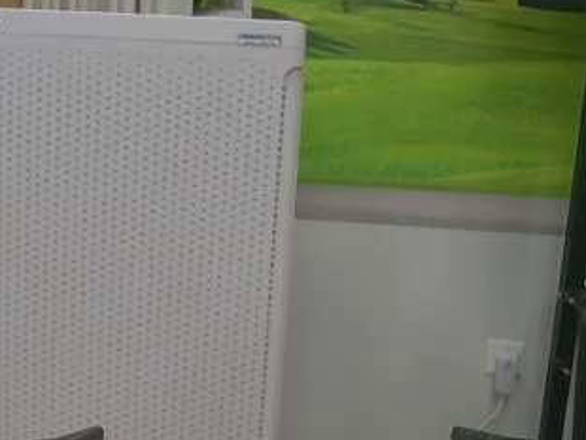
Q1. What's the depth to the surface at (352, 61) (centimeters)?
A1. 175.4

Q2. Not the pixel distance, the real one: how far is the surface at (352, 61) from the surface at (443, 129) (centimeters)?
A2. 26.2

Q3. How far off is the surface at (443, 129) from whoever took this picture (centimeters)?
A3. 176.2

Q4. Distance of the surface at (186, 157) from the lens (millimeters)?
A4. 1256

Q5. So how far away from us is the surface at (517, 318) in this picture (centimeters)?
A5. 179.9

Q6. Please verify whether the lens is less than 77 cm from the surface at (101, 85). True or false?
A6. False.

